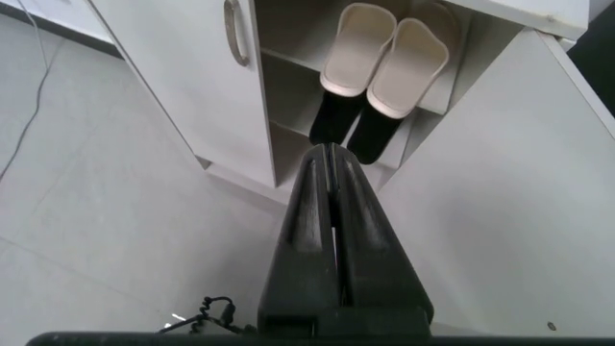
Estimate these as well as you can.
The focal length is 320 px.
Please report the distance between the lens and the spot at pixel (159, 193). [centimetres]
Roughly 104.8 centimetres
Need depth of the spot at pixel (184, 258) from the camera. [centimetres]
Roughly 97.1 centimetres
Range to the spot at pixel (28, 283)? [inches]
Roughly 37.3 inches
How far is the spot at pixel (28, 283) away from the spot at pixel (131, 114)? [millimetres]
Roughly 622 millimetres
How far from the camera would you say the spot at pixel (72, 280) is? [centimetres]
Roughly 95.0 centimetres
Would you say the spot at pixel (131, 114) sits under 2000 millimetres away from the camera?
Yes
